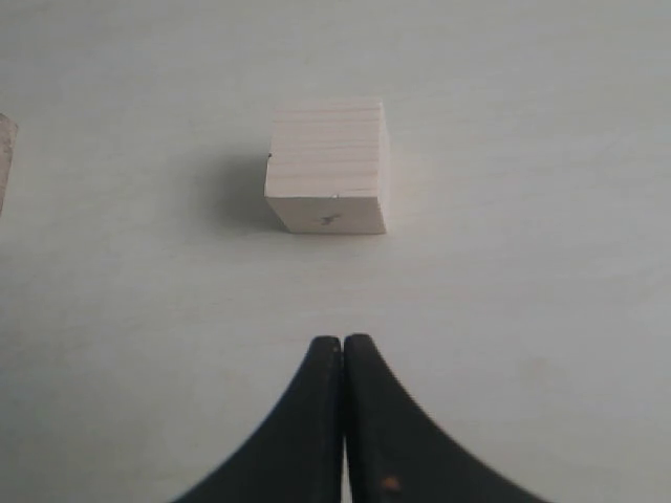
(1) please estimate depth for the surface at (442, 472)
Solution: 6.6 cm
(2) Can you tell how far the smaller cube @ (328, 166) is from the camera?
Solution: 22.5 cm
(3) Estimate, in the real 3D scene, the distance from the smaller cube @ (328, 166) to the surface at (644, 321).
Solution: 15.7 cm
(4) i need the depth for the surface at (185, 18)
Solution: 32.9 cm
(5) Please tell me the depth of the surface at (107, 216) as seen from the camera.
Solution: 29.4 cm
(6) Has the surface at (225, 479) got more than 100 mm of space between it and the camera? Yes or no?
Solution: no
